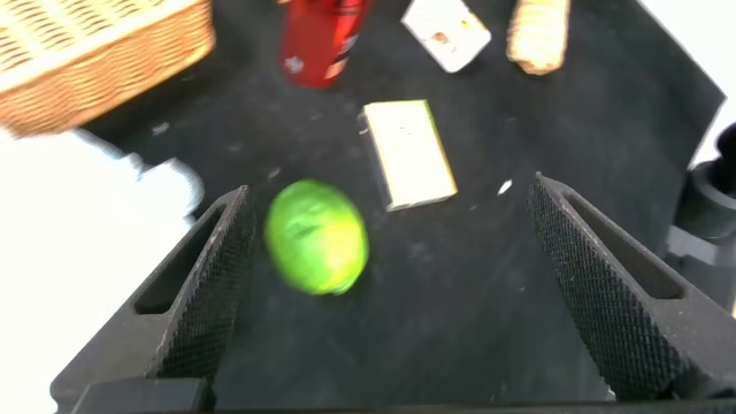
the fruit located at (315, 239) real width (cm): 6.9
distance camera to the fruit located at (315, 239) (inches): 9.3
